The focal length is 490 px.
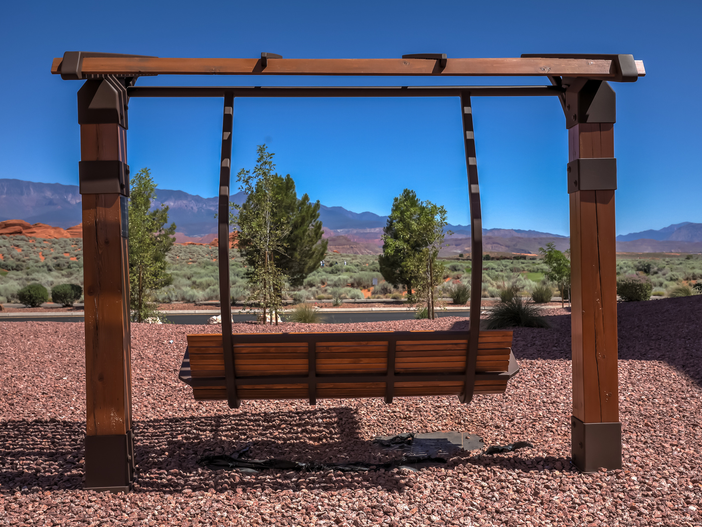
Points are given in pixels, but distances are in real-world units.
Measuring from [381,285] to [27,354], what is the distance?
2304 cm

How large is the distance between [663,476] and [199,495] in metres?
2.82

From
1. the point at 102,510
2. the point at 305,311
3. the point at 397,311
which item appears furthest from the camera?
the point at 397,311

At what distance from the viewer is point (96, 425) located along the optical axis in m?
2.93

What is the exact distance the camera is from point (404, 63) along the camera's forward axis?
291cm

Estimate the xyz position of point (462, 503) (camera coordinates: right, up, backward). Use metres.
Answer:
(0.62, -1.32, -2.66)

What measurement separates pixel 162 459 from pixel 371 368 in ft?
5.52

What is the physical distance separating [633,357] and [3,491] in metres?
6.72

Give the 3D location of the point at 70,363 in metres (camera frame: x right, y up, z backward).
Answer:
(-3.57, -1.28, -6.23)

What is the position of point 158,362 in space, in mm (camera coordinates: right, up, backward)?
(-2531, -1298, -6404)

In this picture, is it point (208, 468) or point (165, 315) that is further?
point (165, 315)

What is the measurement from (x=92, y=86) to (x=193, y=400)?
349cm

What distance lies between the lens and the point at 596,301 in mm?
3005

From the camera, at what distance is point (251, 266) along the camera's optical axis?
14.8 meters

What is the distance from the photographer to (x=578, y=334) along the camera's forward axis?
10.1ft

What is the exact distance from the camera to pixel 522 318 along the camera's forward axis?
8910mm

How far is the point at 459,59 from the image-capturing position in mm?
2921

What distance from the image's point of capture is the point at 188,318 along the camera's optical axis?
57.8 feet

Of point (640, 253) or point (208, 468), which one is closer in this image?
point (208, 468)

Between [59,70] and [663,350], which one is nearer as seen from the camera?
[59,70]

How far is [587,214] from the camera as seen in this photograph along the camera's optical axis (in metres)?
3.00

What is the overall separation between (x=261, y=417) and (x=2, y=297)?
2575 centimetres

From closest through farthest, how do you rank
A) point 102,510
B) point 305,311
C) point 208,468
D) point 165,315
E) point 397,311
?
point 102,510 < point 208,468 < point 305,311 < point 165,315 < point 397,311
